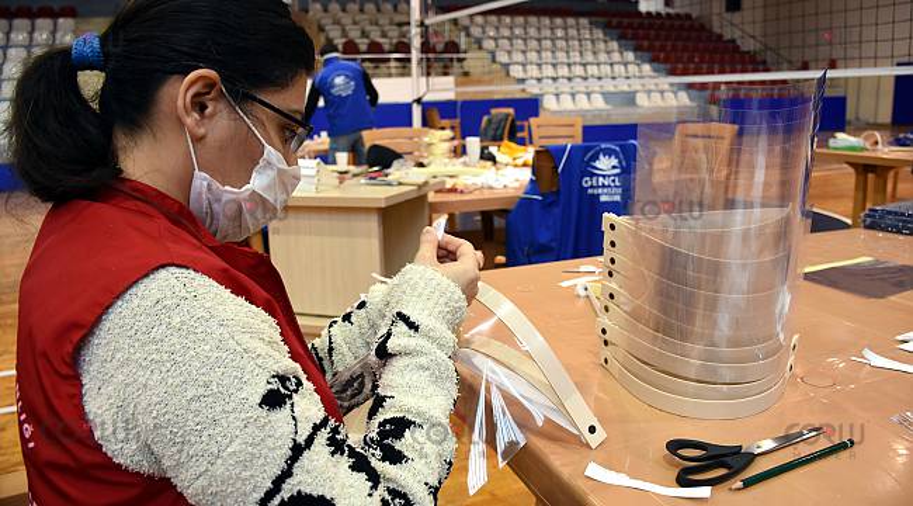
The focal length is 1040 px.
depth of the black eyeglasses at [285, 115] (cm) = 112.9
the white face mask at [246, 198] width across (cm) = 14.0
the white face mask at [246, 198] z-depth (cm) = 117.8
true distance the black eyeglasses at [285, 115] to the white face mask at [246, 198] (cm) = 11.4
